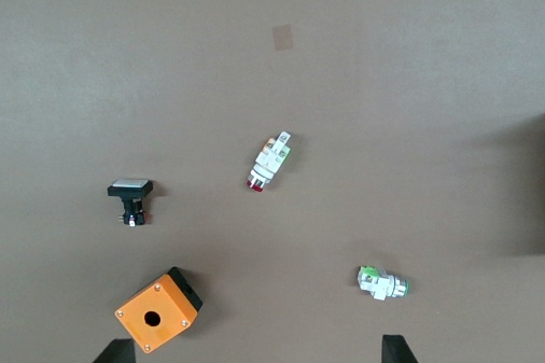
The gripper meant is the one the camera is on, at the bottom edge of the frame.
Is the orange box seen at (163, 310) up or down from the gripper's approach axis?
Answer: It's down in the gripper's frame.
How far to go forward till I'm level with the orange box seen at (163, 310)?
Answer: Around 36.1 centimetres forward.
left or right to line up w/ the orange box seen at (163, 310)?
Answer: Left, judging by the image.
